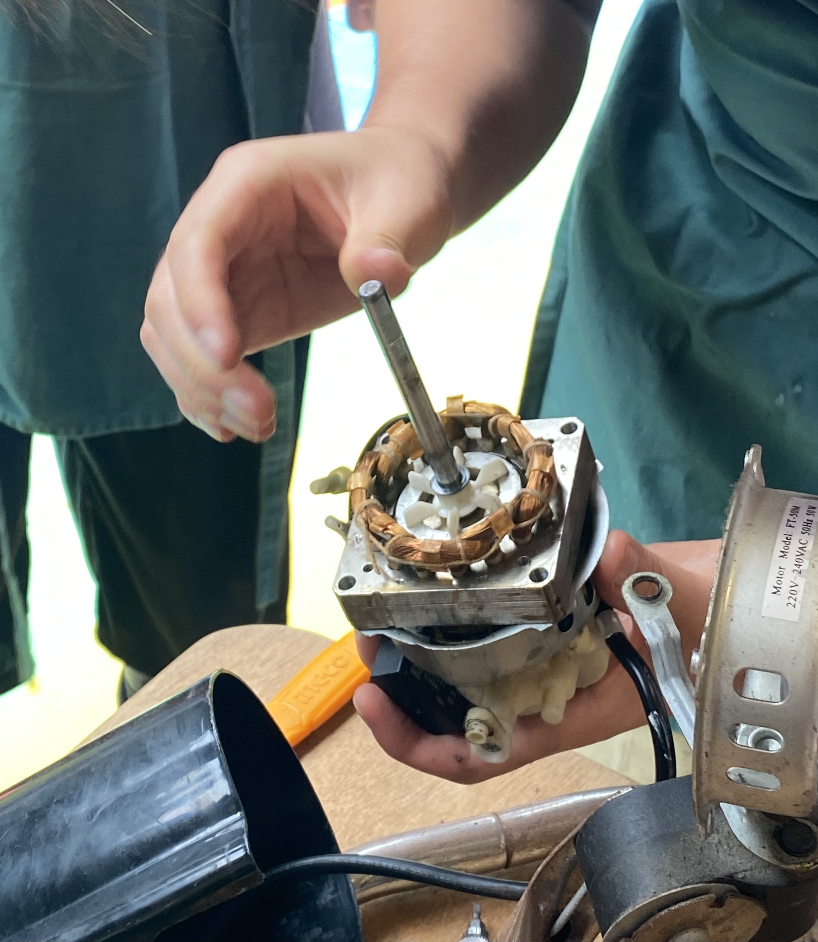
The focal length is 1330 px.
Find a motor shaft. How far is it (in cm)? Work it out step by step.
Position in the image: (411, 390)
Edges: (368, 283), (455, 492)
Size in pixels = sqrt((455 - 368)^2 + (492 - 283)^2) = 226 px
True size ≈ 7.5 cm
Depth = focal length * true size / size in pixels = 1330 * 7.5 / 226 = 44.1 cm
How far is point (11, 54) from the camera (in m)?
0.611
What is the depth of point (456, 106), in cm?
52.3
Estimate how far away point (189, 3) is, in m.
0.626
